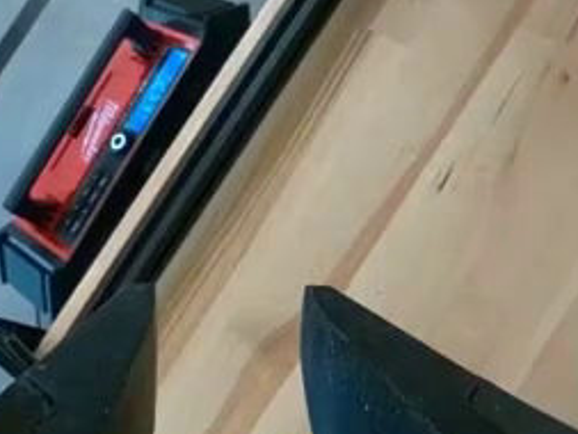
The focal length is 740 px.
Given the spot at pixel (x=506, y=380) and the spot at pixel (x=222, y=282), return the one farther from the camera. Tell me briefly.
Looks like the spot at pixel (x=222, y=282).

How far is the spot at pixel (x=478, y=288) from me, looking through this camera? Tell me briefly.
Looks like 357 millimeters.

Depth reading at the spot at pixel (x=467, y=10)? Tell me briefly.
Somewhere near 403 millimeters.

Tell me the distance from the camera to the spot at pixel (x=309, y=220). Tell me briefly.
398 millimeters, roughly.

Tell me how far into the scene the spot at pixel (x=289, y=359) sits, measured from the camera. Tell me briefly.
Close to 377 millimeters.

